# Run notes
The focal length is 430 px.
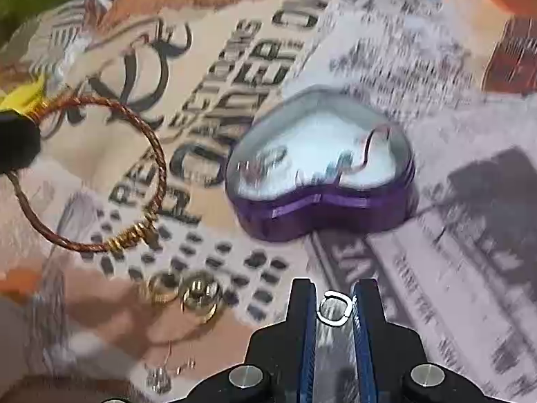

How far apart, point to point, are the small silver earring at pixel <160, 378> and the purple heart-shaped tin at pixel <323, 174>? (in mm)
132
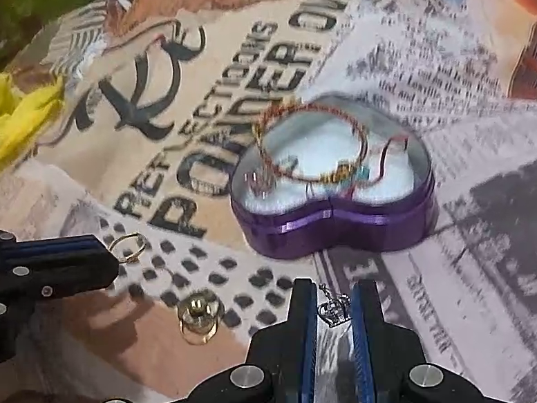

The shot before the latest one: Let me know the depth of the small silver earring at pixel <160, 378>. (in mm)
170
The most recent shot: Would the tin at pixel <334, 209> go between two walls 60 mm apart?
No.
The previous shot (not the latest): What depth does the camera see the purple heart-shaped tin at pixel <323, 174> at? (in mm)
228
